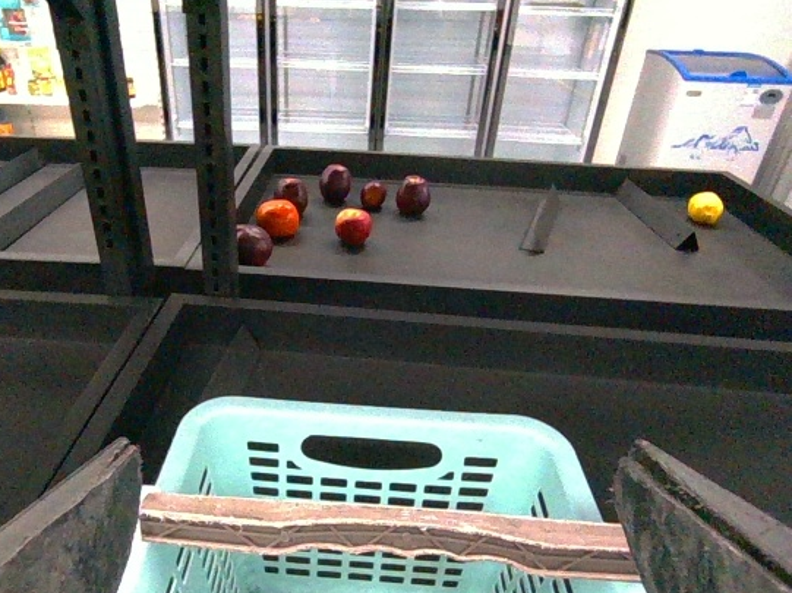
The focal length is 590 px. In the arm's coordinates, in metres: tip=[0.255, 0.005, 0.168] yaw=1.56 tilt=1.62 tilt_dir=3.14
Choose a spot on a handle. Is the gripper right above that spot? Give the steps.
Handle: at (382, 532)
Spot straight below the gripper: below the image
Offset right in the image ≈ 0.015 m
Offset up in the image ≈ 0.078 m
Image right, in the arm's axes = (cos(yaw), sin(yaw)) = (cos(1.56), sin(1.56)) = (0.011, 1.000)
Image up, in the arm's axes = (-sin(yaw), cos(yaw)) = (-1.000, 0.011)
Move = offset right * image right + offset up * image up = 0.015 * (0.011, 1.000) + 0.078 * (-1.000, 0.011) = (-0.078, 0.016) m
New position = tip + move = (0.255, 0.005) + (-0.078, 0.016) = (0.177, 0.021) m
Length of the move = sqrt((-0.078)^2 + 0.016^2) = 0.080 m
Lined up (within 0.02 m)? 0.080 >= 0.02, so no
